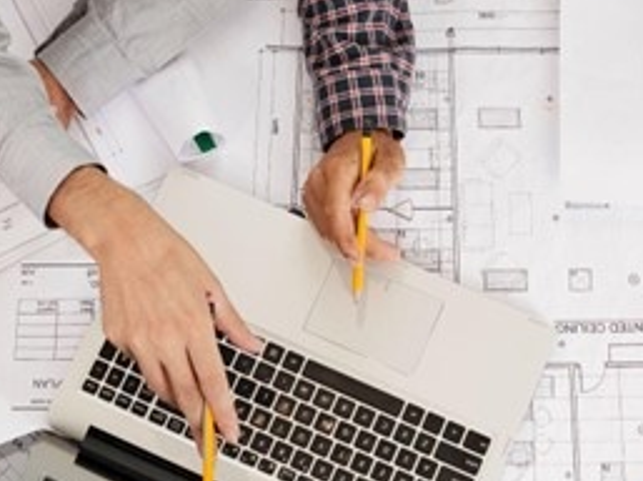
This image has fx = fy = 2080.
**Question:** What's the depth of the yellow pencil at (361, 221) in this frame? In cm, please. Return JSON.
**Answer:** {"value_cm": 152.0}

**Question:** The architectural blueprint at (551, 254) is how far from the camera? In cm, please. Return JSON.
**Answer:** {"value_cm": 155.3}

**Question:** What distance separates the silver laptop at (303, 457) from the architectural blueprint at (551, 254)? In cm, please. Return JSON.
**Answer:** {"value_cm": 24.1}

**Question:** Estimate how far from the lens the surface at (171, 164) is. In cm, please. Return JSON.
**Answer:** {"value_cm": 159.2}

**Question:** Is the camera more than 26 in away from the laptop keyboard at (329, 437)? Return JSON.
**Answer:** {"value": true}

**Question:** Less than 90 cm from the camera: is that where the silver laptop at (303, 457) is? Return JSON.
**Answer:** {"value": false}

